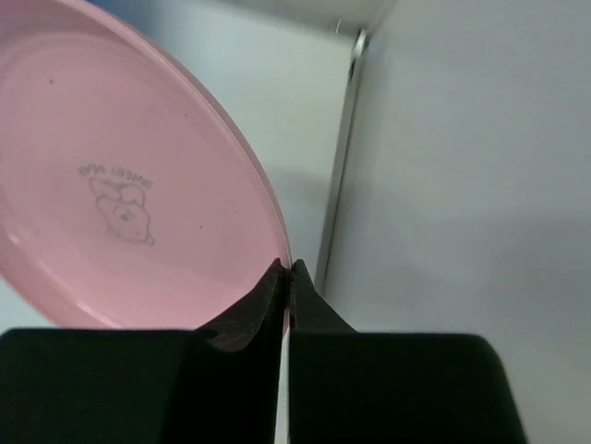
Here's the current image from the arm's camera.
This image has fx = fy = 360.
the spot at [331, 118] depth (from camera) = 49.9 cm
the spot at [558, 376] depth value = 14.9 cm
the spot at [0, 210] camera depth = 17.3 cm
